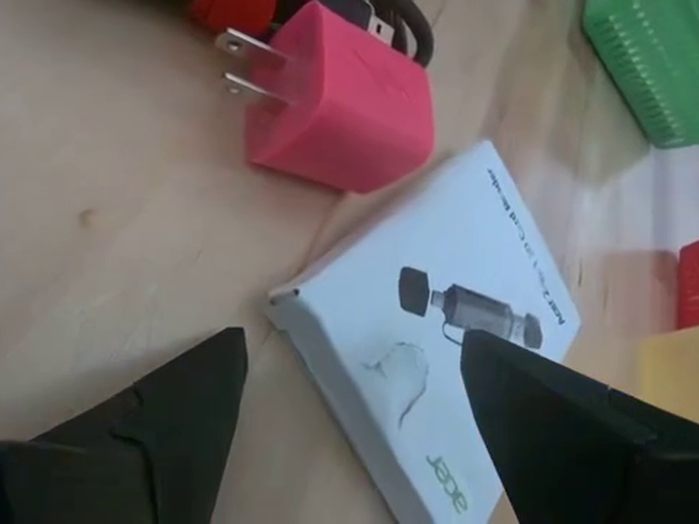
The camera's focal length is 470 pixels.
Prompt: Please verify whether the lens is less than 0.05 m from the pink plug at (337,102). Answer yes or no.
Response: no

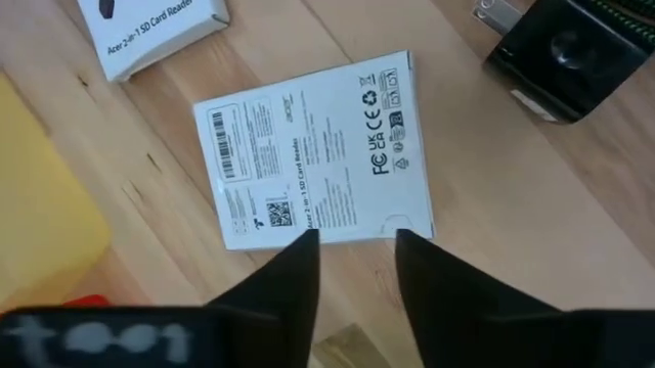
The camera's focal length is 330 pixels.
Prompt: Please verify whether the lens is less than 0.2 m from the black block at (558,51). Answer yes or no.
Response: yes

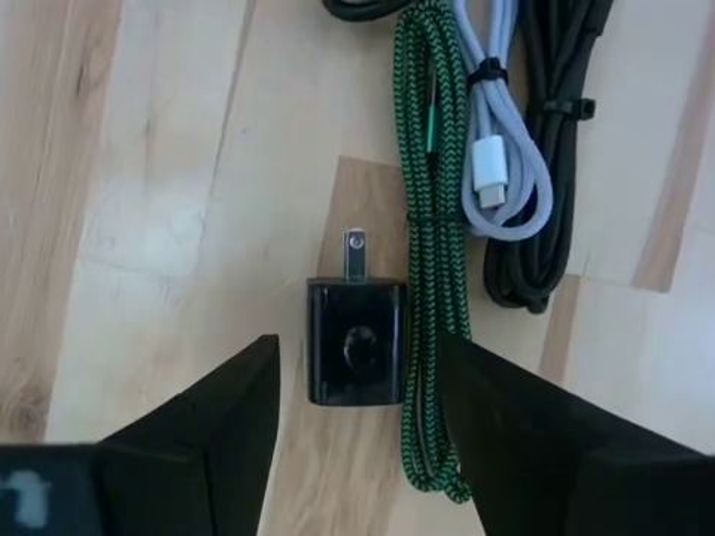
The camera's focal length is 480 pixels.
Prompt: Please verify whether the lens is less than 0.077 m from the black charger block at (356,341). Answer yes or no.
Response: no

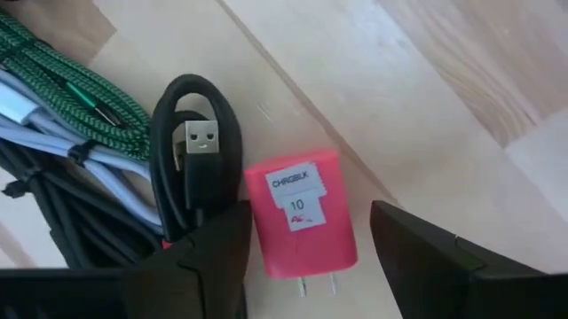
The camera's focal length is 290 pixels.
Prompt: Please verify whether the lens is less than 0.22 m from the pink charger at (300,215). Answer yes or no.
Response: yes

